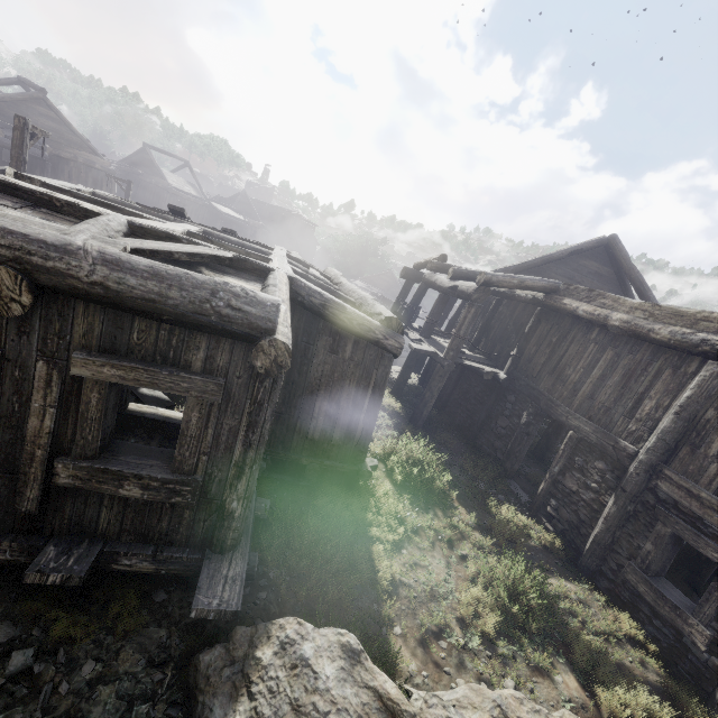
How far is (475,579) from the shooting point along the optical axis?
238 inches

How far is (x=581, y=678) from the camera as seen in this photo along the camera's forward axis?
4.95 m

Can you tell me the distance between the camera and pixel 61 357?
131 inches

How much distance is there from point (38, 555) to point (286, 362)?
306 cm

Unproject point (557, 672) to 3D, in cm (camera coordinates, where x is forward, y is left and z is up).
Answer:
(485, -268, -424)

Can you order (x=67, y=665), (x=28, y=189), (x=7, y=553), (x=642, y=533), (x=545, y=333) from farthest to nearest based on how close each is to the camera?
(x=545, y=333)
(x=642, y=533)
(x=28, y=189)
(x=7, y=553)
(x=67, y=665)

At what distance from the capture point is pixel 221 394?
367 centimetres

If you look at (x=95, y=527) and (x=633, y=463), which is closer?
(x=95, y=527)

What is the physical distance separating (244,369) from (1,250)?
2.14m

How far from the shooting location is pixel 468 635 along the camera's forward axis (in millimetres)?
4949

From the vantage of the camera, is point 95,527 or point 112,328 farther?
point 95,527

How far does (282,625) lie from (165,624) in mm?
1561

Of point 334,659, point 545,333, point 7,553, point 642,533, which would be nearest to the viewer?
point 334,659

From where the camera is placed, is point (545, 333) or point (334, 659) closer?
point (334, 659)

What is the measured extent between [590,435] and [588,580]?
289cm

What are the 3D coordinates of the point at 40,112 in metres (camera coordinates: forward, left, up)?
(22.98, 20.36, 15.77)

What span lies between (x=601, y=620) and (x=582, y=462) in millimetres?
3048

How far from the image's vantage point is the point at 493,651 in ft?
16.1

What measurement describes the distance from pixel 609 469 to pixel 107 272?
29.8 ft

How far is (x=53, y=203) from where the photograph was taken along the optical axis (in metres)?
4.68

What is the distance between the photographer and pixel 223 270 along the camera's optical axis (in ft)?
17.0

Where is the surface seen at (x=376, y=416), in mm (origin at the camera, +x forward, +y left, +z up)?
(6934, -336, -1116)

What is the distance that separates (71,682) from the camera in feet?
10.5
